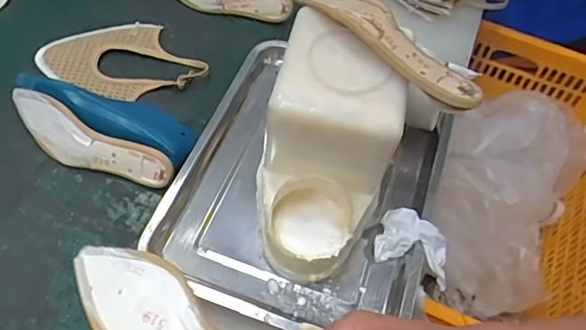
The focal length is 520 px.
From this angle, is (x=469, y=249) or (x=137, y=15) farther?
(x=469, y=249)

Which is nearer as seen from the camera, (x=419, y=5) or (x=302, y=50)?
(x=302, y=50)

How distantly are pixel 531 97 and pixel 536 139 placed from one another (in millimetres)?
103

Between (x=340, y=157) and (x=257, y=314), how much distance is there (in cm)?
17.9

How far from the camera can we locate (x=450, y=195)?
96.7cm

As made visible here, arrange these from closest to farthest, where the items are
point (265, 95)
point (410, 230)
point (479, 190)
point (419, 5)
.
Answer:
point (410, 230) < point (265, 95) < point (419, 5) < point (479, 190)

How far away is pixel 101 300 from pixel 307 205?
0.241m

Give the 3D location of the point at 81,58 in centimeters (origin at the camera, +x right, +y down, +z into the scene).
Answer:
(-32.4, -16.3, 79.2)

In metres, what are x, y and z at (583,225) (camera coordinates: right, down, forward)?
(0.504, 0.104, 0.921)

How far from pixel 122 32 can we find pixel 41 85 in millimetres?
197

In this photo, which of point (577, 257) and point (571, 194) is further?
point (571, 194)

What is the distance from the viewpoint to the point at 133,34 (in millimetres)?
832

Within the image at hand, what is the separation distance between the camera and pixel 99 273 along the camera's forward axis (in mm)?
436

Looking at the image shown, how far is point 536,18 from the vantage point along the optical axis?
986 mm

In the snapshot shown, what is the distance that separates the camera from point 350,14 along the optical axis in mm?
521

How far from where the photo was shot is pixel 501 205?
960 mm

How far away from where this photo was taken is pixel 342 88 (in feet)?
1.651

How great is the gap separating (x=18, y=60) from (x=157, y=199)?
335 millimetres

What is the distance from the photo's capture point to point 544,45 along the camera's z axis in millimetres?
1019

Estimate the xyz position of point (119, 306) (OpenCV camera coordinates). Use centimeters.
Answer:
(-13.5, 11.0, 40.8)

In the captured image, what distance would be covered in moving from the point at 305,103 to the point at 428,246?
0.723ft

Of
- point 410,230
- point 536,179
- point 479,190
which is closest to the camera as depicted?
point 410,230

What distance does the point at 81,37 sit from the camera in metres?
0.822
